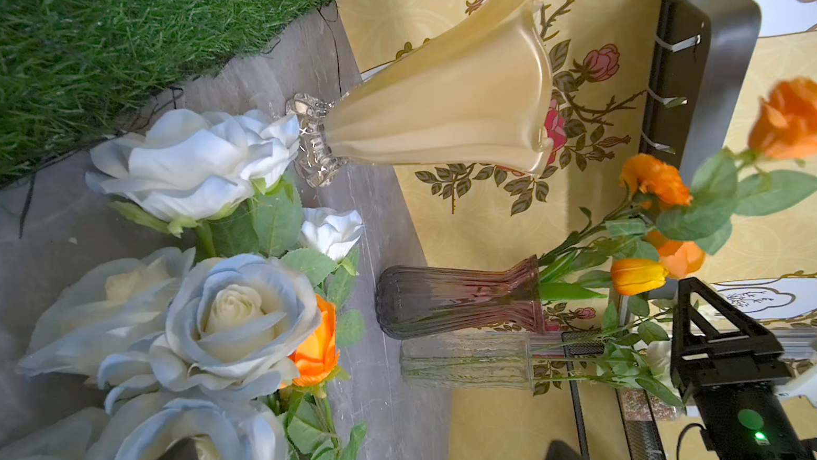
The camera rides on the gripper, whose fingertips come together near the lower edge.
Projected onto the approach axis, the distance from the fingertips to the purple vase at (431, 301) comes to 345 millimetres.
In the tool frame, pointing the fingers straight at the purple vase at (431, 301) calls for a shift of 91 millimetres to the right and 177 millimetres down.
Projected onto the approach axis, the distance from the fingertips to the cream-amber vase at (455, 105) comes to 235 millimetres.
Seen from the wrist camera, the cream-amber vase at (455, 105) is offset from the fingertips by 71 millimetres to the right.
